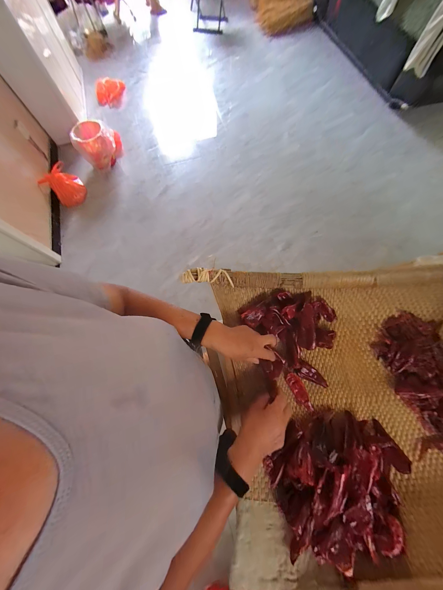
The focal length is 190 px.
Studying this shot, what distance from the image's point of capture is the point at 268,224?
1506 mm

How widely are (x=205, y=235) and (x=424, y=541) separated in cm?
154.0

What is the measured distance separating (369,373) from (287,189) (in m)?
1.558

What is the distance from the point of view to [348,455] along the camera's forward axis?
0.384 metres

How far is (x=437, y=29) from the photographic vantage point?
1312 mm

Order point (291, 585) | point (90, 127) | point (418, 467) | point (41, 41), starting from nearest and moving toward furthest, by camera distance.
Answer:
point (291, 585)
point (418, 467)
point (90, 127)
point (41, 41)

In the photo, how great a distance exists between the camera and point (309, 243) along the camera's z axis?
1.443 meters

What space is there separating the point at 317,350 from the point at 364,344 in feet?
0.410

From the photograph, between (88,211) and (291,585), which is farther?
(88,211)

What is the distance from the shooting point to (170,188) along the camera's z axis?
4.963 ft

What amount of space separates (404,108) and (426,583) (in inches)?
115.71

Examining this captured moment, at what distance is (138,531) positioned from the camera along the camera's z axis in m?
0.147

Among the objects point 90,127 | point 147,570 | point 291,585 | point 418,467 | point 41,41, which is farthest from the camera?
point 41,41

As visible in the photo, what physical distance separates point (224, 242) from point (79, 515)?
1.486 metres

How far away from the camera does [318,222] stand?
1474mm

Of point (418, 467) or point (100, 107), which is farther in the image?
point (100, 107)

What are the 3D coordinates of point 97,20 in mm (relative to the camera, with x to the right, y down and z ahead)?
(-1025, -2281, 1592)

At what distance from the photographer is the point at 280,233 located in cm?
147.4

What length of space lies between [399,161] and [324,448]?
2.263 metres

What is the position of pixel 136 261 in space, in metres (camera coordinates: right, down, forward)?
(-0.682, -0.266, 1.534)

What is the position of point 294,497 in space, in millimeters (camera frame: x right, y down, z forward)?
(144, 401, 379)

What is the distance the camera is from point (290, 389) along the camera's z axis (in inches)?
18.32

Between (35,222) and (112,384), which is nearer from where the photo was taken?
(112,384)
